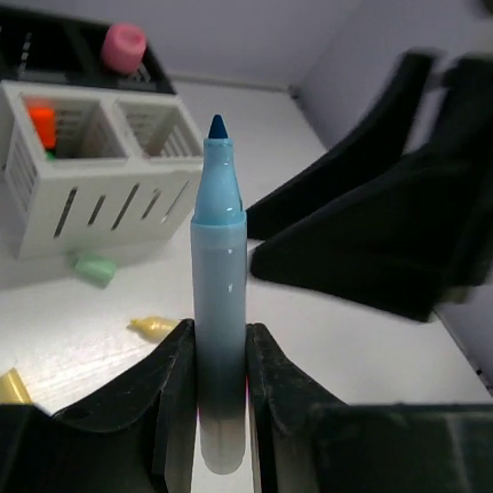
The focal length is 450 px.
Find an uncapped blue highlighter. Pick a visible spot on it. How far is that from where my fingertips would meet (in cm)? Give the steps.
Where the fingertips would meet: at (223, 329), depth ≈ 14.9 cm
Uncapped blue highlighter: at (217, 229), depth ≈ 11.2 cm
Forward = object depth - fingertip depth = 11.2 - 14.9 = -3.7 cm
Right of the fingertips ≈ 0.0 cm
Down from the fingertips ≈ -2.9 cm
Distance = √(forward² + right² + down²) = √((-3.7)² + 0.0² + (-2.9)²) = 4.7 cm
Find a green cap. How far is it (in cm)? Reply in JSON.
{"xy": [97, 271], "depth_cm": 46.9}
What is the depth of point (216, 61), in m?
0.808
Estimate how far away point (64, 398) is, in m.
0.402
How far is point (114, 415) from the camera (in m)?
0.073
